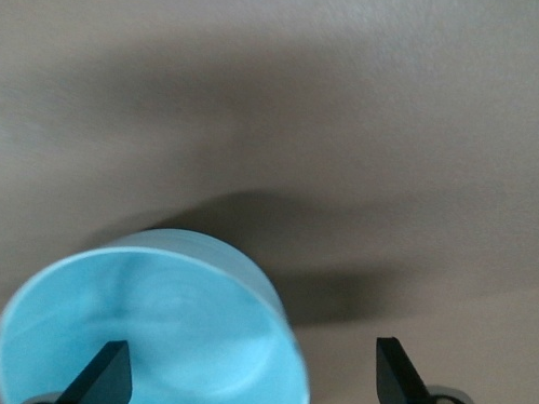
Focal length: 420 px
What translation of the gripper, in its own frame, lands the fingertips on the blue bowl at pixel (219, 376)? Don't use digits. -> Left two centimetres; down three centimetres; forward four centimetres
